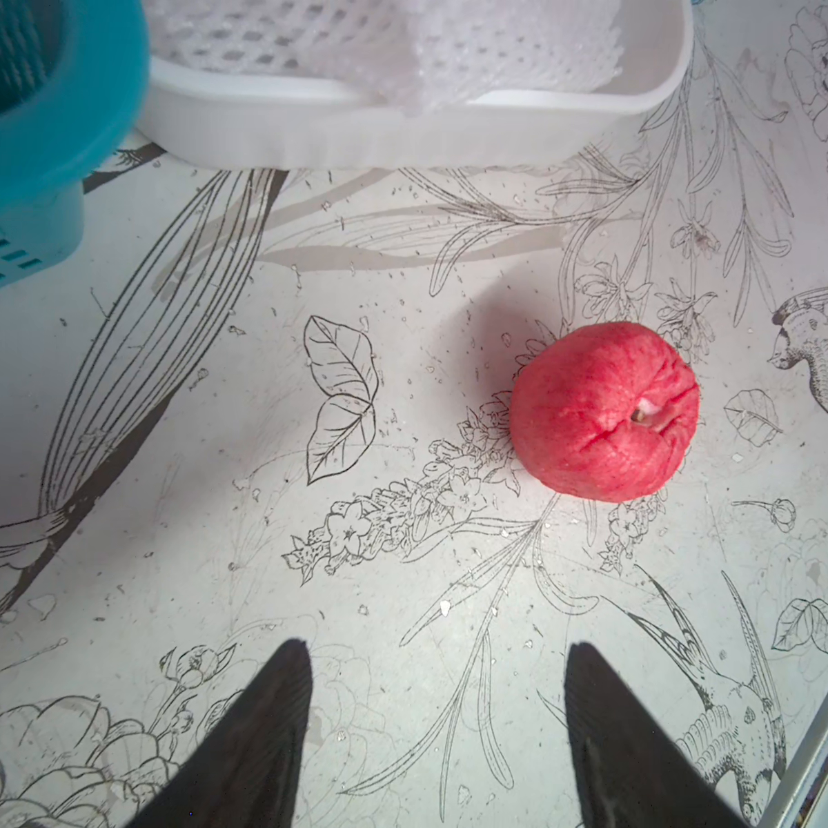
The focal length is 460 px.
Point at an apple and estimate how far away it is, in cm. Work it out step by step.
Pixel: (604, 409)
Edges: (591, 499), (617, 321)
Size in the image = sqrt((617 - 591)^2 + (499 - 321)^2) = 180 px
Real size ≈ 6.5 cm
Distance from the camera = focal length * real size / size in the image = 460 * 6.5 / 180 = 16.6 cm
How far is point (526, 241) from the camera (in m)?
0.239
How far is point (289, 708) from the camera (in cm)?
8.2
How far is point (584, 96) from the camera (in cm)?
17.4
